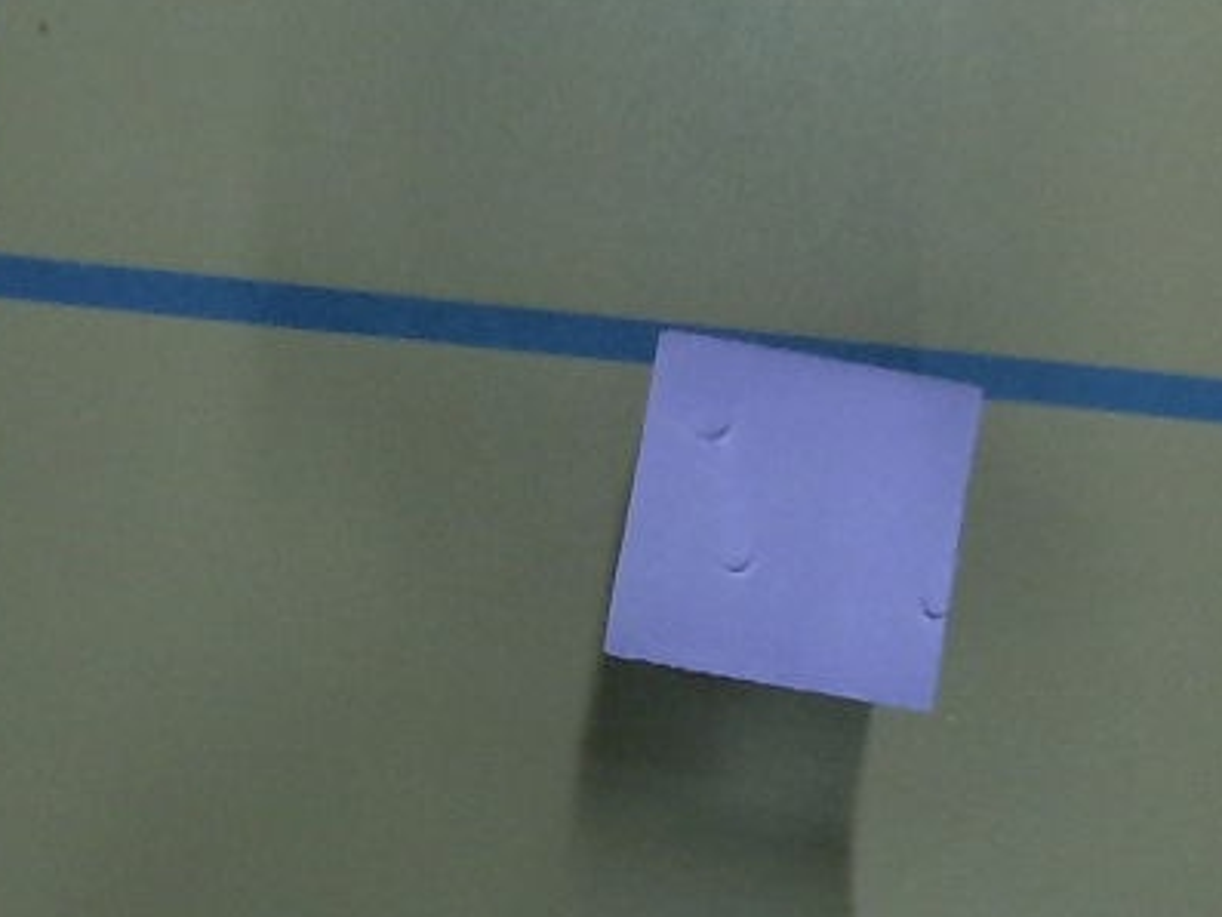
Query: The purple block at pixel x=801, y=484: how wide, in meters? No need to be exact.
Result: 0.06m or so.
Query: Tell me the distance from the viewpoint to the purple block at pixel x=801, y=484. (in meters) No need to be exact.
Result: Its depth is about 0.26m.
